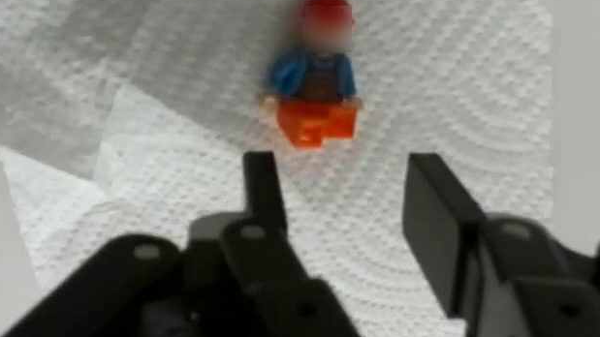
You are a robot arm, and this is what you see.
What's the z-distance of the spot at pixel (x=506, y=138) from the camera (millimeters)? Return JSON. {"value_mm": 212}
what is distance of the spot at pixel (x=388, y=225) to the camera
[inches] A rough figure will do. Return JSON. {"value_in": 8}
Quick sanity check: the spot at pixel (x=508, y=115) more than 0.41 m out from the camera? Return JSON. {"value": false}
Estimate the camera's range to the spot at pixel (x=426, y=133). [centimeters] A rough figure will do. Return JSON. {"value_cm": 20}
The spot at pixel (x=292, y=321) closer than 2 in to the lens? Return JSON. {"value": false}
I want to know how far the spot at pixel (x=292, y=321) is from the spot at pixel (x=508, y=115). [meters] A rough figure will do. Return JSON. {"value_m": 0.13}
